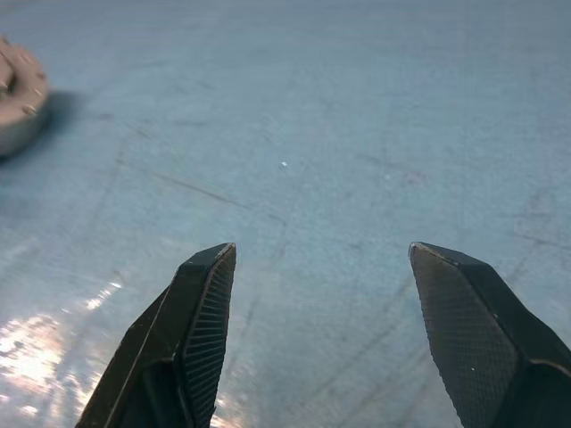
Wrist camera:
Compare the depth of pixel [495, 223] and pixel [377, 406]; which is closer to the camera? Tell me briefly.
Pixel [377, 406], it seems.
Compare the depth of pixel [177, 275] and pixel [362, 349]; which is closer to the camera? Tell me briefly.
Pixel [177, 275], it seems.
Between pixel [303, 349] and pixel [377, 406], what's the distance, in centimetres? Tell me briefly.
I'd say 3.1 centimetres.
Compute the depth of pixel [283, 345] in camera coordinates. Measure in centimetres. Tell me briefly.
About 13.4 centimetres.
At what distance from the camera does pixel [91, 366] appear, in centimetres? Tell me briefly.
I'd say 13.8 centimetres.
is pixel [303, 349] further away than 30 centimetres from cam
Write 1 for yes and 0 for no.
0
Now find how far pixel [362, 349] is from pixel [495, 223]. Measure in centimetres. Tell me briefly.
About 8.4 centimetres apart.
